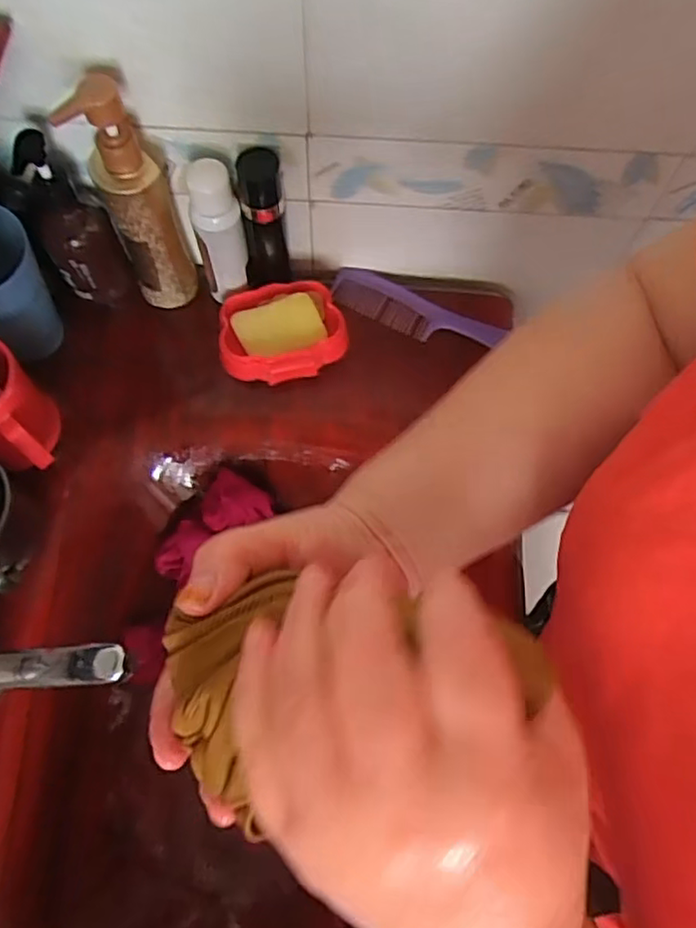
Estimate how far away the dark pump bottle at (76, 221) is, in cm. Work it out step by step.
Edge pixels: (15, 137), (125, 299)
True size ≈ 16.9 cm
Apparent size = √((125 − 15)² + (299 − 137)²) = 196 px
Focal length ≈ 650 px
Depth = focal length × true size / apparent size = 650 × 16.9 / 196 = 56.0 cm
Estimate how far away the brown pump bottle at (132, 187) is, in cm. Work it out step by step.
Edge pixels: (76, 87), (192, 301)
True size ≈ 20.6 cm
Apparent size = √((192 − 76)² + (301 − 87)²) = 243 px
Depth = focal length × true size / apparent size = 650 × 20.6 / 243 = 55.1 cm
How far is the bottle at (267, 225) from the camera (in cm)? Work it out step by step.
Edge pixels: (254, 146), (270, 284)
True size ≈ 12.8 cm
Apparent size = √((270 − 254)² + (284 − 146)²) = 139 px
Depth = focal length × true size / apparent size = 650 × 12.8 / 139 = 59.9 cm
